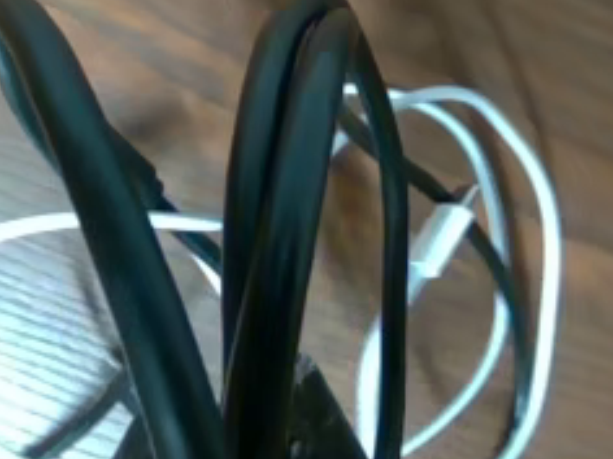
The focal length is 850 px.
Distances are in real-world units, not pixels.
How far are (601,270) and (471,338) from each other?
0.141 feet

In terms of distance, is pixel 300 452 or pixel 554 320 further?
pixel 554 320

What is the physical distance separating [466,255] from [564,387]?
0.160ft

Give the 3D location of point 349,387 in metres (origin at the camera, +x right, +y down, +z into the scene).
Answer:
(0.012, 0.046, 0.255)

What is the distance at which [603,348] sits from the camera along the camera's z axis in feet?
0.860

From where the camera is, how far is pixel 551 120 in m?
0.254

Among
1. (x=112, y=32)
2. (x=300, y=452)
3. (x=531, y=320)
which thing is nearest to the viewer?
(x=300, y=452)

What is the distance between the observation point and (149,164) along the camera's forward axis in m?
0.241

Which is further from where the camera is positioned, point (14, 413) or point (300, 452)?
point (14, 413)

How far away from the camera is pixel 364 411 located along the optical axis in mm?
255

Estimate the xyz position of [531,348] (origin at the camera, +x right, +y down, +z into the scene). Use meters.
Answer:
(0.065, 0.034, 0.260)

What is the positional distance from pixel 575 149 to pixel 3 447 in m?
0.189

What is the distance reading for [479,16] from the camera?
0.249 meters

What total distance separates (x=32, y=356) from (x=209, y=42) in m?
0.105

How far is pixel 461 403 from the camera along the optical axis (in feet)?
0.850

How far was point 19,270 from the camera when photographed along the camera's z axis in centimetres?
24.1

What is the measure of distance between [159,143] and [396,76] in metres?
0.072

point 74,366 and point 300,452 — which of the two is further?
point 74,366

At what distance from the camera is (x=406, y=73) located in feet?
0.814

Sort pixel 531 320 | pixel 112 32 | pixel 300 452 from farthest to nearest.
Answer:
1. pixel 531 320
2. pixel 112 32
3. pixel 300 452

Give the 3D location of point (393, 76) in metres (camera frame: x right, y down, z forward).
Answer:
(0.025, -0.045, 0.248)

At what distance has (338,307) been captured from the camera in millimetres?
252

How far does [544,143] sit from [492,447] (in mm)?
90
